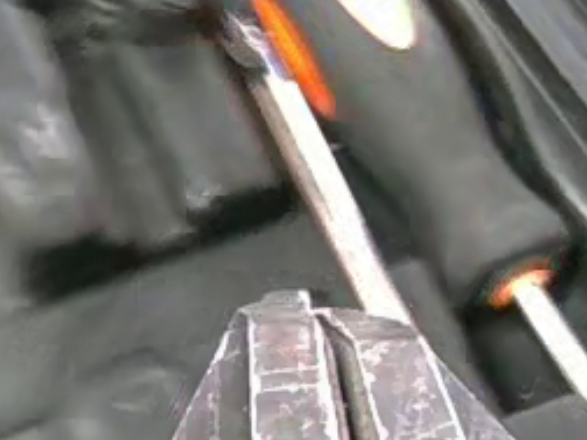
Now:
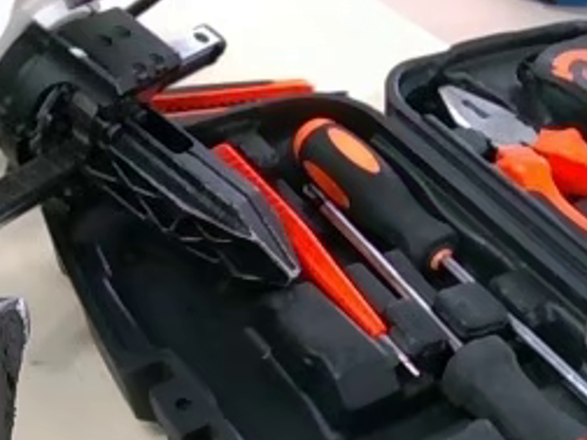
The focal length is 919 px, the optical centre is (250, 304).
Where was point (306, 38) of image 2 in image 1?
out of view
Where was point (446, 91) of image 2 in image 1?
out of view
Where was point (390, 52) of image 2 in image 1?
out of view
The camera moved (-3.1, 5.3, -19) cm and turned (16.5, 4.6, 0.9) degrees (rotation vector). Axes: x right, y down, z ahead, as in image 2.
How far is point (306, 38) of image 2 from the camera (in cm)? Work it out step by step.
Match in image 1: out of view, so can't triangulate
Depth ≈ 41.6 cm
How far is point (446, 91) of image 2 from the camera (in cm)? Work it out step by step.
Match in image 1: out of view, so can't triangulate
Depth ≈ 37.2 cm
